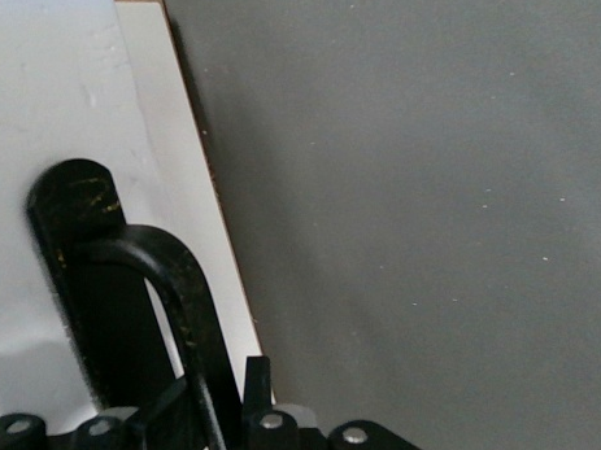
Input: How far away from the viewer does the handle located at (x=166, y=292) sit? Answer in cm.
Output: 13.0
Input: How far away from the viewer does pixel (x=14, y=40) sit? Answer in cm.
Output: 13.6
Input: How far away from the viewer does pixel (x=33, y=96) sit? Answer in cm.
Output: 14.1
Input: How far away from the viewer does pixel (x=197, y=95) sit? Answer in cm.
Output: 29.2
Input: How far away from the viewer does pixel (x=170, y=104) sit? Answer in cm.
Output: 27.2
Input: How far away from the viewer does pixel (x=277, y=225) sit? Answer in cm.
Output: 30.8
